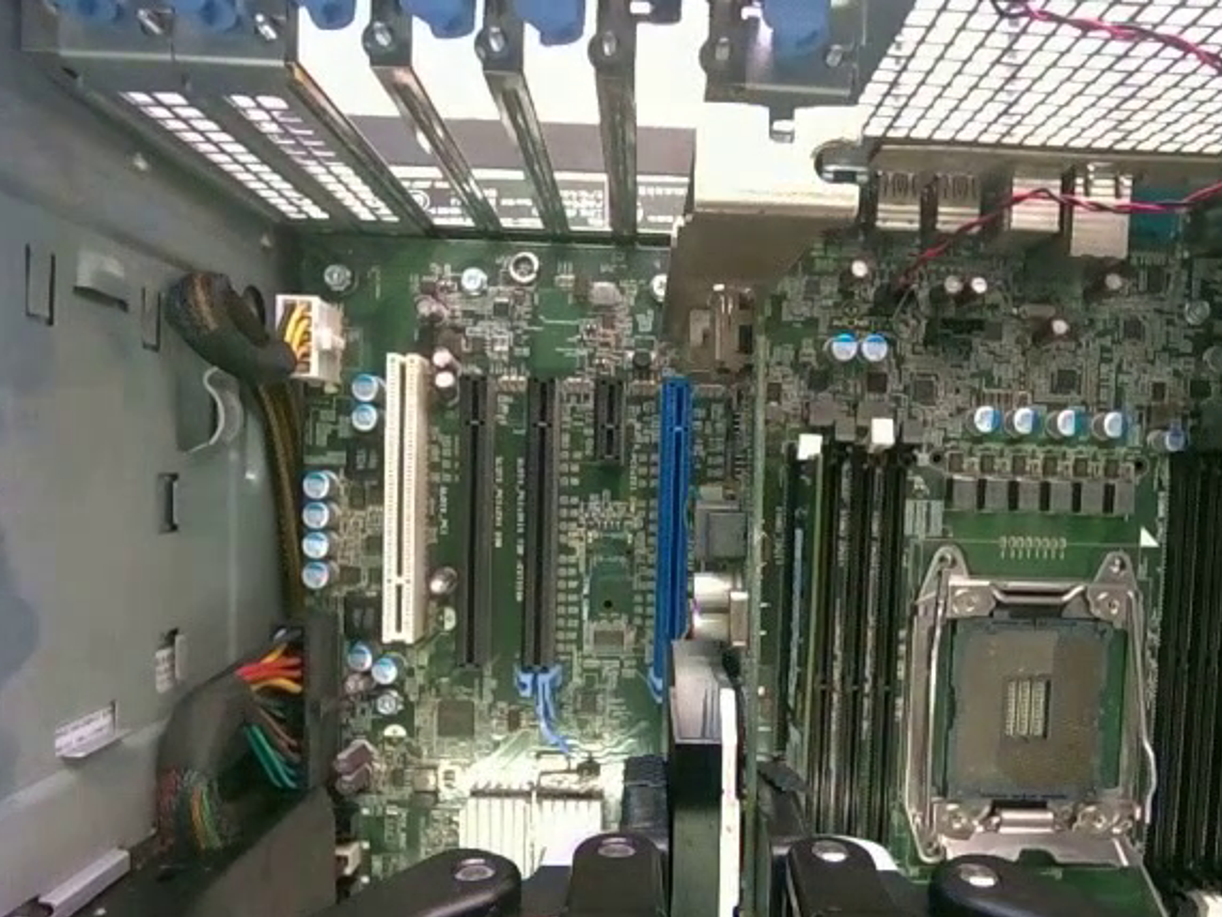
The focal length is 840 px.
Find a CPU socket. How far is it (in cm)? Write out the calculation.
Position in the image: (1028, 753)
Edges: (1027, 849), (1033, 580)
Span in pixels = √((1033 - 1027)² + (849 - 580)²) = 269 px
Real span ≈ 8.5 cm
Distance = focal length × real span / span in pixels = 840 × 8.5 / 269 = 26.5 cm
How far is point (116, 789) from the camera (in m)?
0.184
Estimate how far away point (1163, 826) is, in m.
0.270
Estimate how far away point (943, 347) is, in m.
0.264
